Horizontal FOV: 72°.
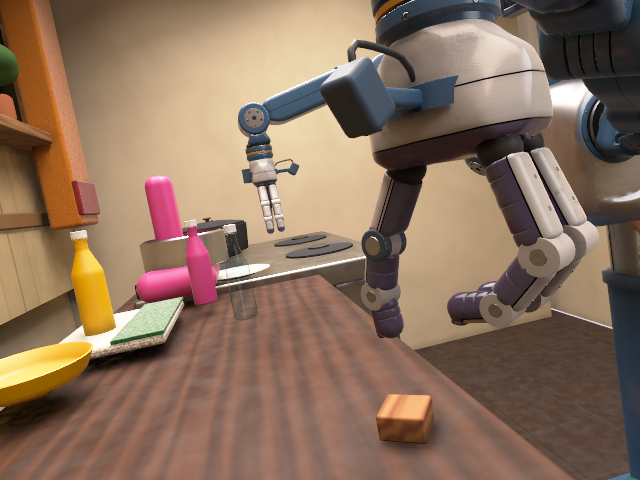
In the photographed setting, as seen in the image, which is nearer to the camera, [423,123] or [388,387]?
[423,123]

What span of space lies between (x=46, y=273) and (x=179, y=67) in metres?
1.365

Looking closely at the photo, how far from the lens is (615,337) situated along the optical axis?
100.1 centimetres

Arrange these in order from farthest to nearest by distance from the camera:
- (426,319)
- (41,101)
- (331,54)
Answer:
(426,319)
(331,54)
(41,101)

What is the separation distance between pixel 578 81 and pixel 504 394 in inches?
74.59

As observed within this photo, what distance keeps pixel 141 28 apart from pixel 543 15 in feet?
8.838

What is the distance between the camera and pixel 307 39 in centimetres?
272.6

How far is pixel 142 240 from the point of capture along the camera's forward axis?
2.629 meters

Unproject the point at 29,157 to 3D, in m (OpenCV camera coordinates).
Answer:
(-1.422, -0.404, 2.154)

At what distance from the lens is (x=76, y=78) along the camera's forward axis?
2498 millimetres

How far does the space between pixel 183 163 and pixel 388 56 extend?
2.600 meters

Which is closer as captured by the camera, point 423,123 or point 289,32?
point 423,123

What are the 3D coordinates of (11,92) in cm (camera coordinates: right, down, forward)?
(-148.4, -71.0, 211.7)

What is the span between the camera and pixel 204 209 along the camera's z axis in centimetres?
268.3

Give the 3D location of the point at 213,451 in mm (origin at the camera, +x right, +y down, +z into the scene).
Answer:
(-119, 237, 492)

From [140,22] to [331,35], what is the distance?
3.702 ft

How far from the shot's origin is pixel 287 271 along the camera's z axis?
56.70 inches

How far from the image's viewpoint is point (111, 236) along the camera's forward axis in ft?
8.512

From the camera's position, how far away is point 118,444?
0.545 m

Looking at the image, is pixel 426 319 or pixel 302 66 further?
pixel 426 319

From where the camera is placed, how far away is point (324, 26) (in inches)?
107.85

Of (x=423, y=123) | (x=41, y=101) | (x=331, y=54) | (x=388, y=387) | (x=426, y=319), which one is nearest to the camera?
(x=423, y=123)

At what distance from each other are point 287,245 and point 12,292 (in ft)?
3.842
